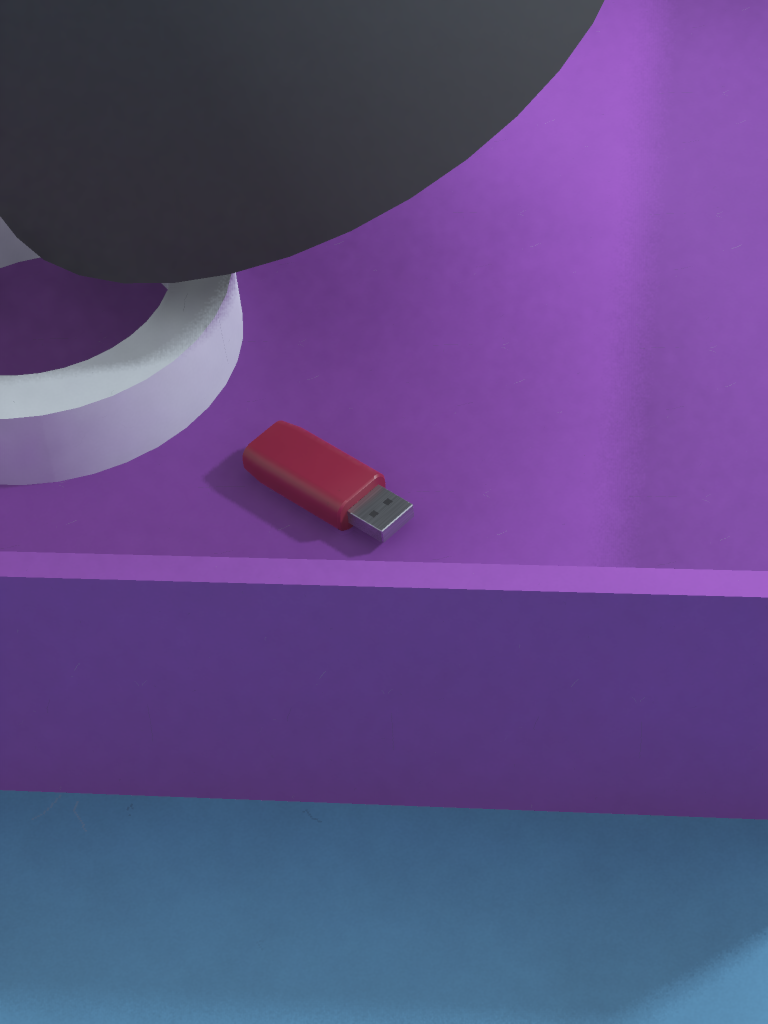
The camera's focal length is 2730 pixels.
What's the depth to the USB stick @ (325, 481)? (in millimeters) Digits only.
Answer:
690
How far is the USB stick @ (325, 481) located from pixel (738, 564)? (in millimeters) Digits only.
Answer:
106
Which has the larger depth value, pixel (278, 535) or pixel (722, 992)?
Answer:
pixel (278, 535)
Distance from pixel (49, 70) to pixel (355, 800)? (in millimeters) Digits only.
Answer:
186
